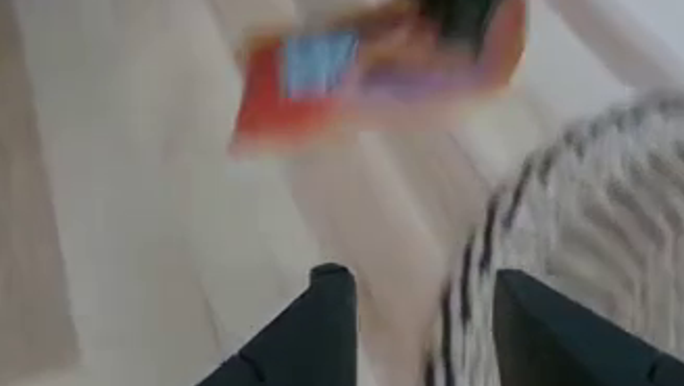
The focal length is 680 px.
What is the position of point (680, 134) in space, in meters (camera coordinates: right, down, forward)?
(0.152, -0.026, 0.298)

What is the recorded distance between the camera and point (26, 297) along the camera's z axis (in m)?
0.234

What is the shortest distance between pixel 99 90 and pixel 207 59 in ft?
0.164

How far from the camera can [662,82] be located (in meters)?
0.327

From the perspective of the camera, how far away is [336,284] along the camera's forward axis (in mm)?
98

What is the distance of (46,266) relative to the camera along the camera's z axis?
9.52 inches

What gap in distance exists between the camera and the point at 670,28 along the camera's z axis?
1.170 ft

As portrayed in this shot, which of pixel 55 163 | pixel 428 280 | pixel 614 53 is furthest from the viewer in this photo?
pixel 614 53

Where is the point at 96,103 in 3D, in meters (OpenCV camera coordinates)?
(-0.104, -0.038, 0.292)

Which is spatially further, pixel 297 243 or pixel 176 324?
pixel 297 243

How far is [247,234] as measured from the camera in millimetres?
256

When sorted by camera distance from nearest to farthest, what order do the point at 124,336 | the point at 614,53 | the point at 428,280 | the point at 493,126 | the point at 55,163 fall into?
the point at 124,336
the point at 428,280
the point at 55,163
the point at 493,126
the point at 614,53

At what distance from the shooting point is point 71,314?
231mm

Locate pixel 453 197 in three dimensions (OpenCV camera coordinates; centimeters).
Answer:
(4.5, 0.2, 27.3)

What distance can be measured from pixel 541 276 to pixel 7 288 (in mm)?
188

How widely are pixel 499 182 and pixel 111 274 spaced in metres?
0.155

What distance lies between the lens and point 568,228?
261 mm

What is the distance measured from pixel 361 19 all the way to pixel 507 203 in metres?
0.140

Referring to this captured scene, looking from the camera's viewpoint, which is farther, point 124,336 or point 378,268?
point 378,268

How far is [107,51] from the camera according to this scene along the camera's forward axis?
1.026 ft

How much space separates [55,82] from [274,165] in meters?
0.107

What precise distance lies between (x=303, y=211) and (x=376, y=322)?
5.4cm

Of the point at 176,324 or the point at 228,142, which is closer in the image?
the point at 176,324
